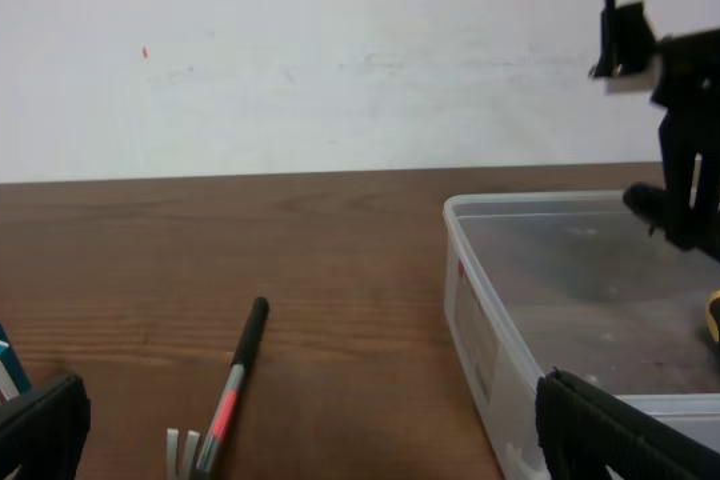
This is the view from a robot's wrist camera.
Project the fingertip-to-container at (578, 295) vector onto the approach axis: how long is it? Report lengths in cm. around 23.6 cm
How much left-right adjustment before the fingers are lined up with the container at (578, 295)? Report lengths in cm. right: 21.5 cm
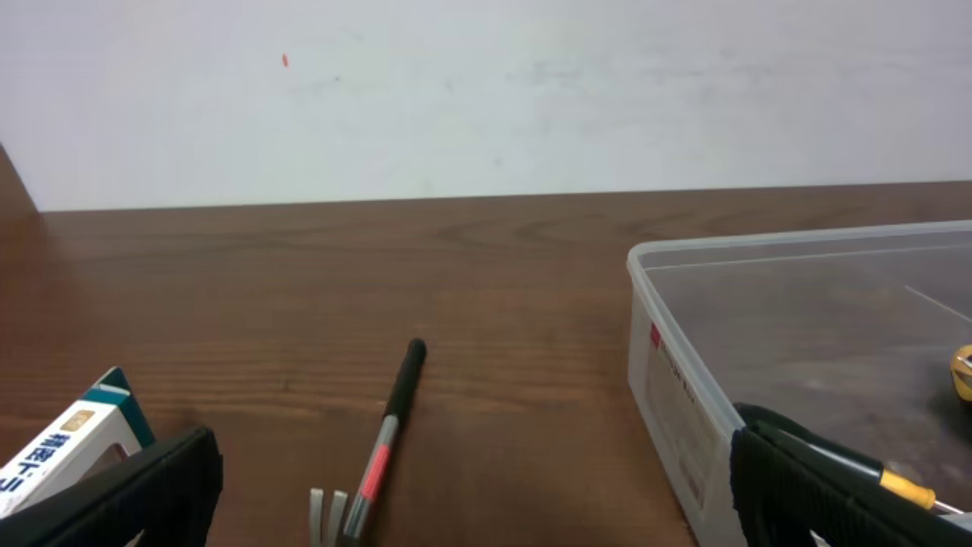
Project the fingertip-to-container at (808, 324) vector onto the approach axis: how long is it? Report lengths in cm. around 23.6 cm
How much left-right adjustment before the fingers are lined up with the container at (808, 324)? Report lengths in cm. right: 23.5 cm
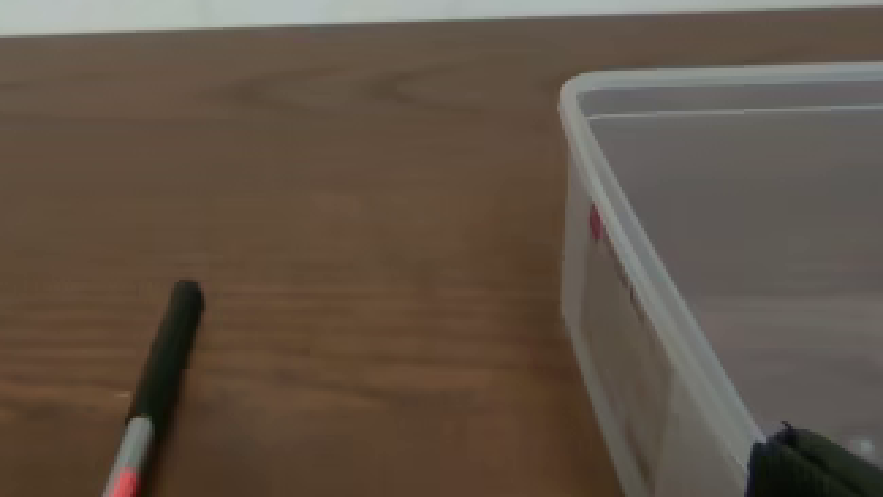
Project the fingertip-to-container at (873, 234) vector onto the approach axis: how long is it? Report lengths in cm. around 23.5 cm
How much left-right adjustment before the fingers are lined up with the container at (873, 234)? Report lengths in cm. right: 22.6 cm
